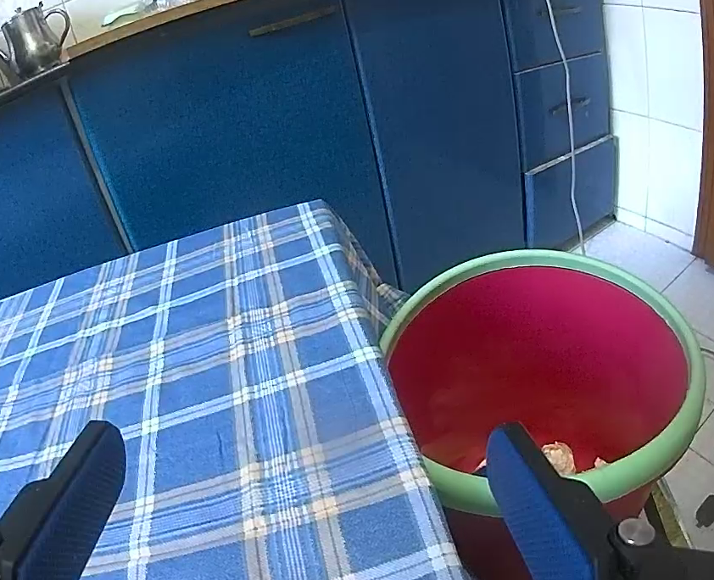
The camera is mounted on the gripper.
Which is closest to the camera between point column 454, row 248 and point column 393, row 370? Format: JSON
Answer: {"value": "point column 393, row 370"}
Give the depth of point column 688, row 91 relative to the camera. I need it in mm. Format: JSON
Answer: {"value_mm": 1034}
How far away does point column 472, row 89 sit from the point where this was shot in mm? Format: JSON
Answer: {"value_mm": 993}
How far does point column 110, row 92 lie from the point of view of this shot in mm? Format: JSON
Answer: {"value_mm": 657}
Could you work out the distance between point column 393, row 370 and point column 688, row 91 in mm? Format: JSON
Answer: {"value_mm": 1162}
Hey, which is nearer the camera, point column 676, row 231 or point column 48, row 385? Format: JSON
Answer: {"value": "point column 48, row 385"}
